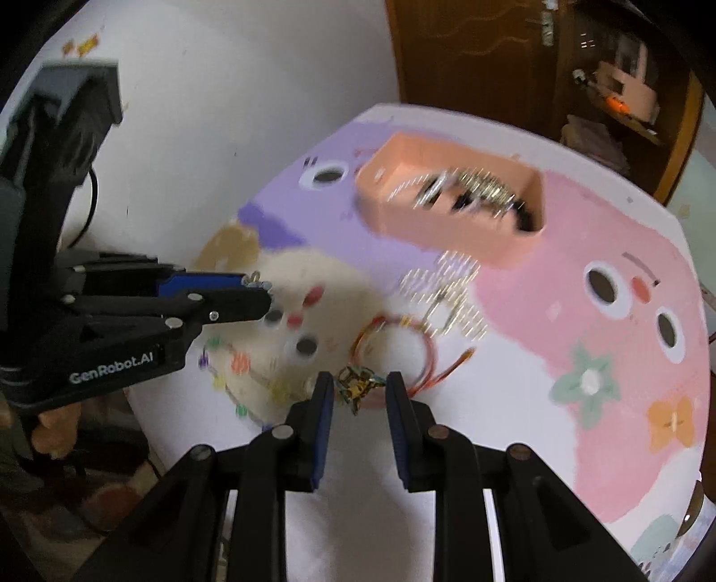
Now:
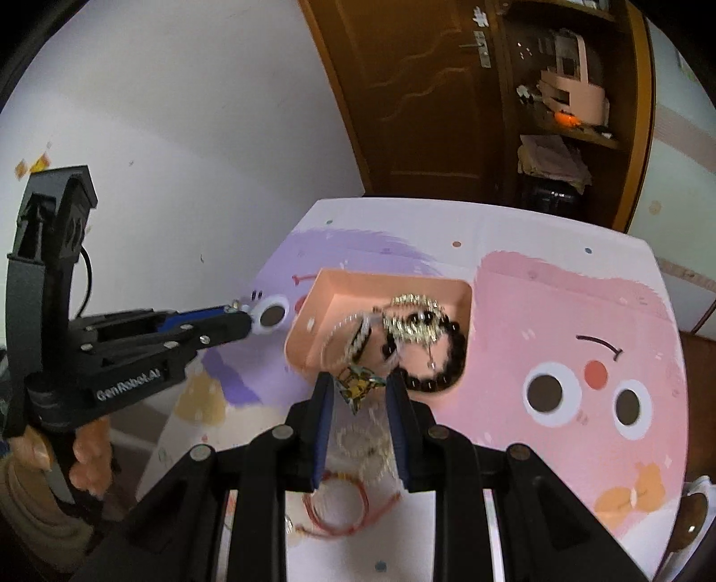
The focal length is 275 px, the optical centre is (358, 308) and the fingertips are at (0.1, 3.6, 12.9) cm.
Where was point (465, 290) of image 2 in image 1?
[533, 178]
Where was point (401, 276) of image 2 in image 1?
[477, 150]
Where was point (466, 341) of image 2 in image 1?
[535, 213]
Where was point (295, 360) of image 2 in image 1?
[362, 196]
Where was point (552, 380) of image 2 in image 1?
[607, 277]
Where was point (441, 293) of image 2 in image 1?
[510, 174]
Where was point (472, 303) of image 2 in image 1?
[541, 186]
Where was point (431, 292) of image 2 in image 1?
[501, 172]
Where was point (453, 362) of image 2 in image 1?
[524, 226]
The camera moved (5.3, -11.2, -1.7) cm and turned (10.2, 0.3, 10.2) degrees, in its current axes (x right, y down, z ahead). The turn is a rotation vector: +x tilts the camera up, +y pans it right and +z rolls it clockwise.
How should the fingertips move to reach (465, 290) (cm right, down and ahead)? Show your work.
In image 1: (533, 178)
Lens distortion: too large to triangulate
Estimated depth ≈ 26.5 cm
Right of the camera ≈ 10.9 cm
Down from the camera ≈ -1.8 cm
Offset = (right, down, depth) - fingertips = (10.9, -1.8, 26.5) - (0.1, 3.6, 12.9) = (10.8, -5.4, 13.6) cm
Between the fingers? no
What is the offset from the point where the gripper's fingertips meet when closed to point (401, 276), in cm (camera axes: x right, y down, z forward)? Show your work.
In image 1: (477, 150)
Lens distortion: too large to triangulate
Estimated depth ≈ 28.6 cm
Right of the camera = (x - centre x) * depth / focal length = (401 - 358) * 28.6 / 275 = 4.5 cm
Down from the camera = (y - centre y) * depth / focal length = (276 - 308) * 28.6 / 275 = -3.3 cm
Offset = (right, down, depth) - fingertips = (4.5, -3.3, 28.6) - (0.1, 3.6, 12.9) = (4.4, -6.9, 15.7) cm
Between the fingers? no
